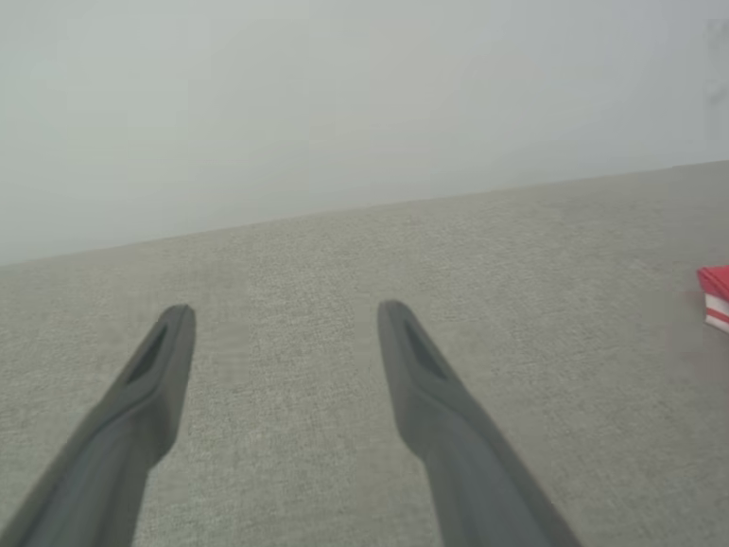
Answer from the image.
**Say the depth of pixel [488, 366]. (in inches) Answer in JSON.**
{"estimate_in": 9.5}

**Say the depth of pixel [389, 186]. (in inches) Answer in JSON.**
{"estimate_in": 24.3}

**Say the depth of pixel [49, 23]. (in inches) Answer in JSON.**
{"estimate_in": 16.9}

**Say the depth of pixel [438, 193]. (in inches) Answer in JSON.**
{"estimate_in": 25.3}

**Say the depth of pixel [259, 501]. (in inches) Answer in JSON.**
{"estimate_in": 7.0}

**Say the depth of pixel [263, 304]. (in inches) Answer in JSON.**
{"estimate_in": 11.4}

